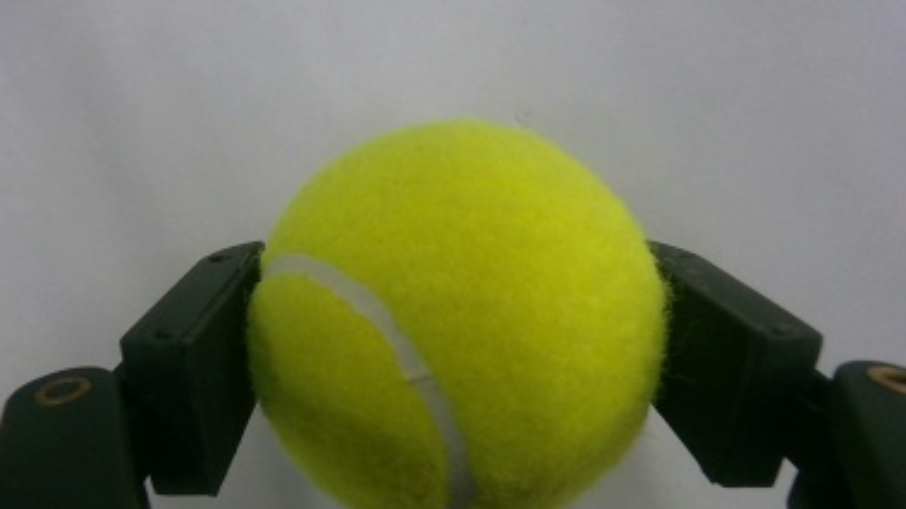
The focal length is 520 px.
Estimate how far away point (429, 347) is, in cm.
6.9
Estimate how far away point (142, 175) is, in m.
0.142
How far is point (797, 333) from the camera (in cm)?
6.9
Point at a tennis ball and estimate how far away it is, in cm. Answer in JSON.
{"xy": [455, 319], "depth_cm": 6.9}
